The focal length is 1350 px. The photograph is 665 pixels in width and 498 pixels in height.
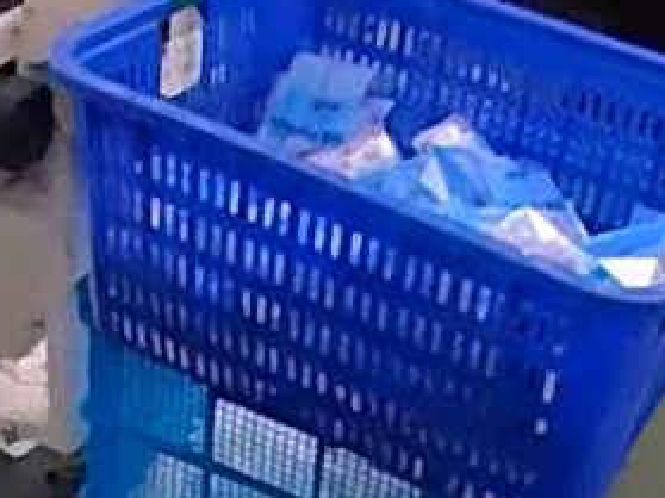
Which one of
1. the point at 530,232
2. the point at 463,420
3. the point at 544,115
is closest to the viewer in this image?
the point at 530,232

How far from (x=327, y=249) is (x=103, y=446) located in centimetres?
76.8

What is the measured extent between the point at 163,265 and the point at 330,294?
0.226m

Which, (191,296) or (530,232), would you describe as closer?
(530,232)

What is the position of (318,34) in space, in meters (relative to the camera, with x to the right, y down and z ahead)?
(-0.019, -0.276, 1.728)

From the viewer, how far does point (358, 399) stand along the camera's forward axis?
1411mm

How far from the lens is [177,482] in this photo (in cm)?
180.4

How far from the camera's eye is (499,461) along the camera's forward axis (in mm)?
1350

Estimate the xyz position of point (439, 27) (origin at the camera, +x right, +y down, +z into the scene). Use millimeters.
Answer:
(133, -276, 1665)

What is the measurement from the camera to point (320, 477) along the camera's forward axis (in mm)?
1669

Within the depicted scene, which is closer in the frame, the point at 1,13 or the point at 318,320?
the point at 318,320

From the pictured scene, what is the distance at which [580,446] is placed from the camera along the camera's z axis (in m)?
1.347

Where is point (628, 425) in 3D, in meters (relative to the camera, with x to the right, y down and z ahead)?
(0.299, 0.179, 1.365)

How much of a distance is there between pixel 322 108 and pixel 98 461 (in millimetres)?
619

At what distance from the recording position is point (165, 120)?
1.355 metres

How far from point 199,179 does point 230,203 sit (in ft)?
0.135

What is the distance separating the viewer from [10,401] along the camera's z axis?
2.104 meters

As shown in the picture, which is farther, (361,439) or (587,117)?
(587,117)

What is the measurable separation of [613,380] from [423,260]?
0.217 meters

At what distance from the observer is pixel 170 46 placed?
157.9 centimetres

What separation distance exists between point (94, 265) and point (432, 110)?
0.464 meters

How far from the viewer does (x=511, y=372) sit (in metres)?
1.280

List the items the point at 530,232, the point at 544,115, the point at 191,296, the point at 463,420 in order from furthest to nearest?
the point at 544,115 → the point at 191,296 → the point at 463,420 → the point at 530,232
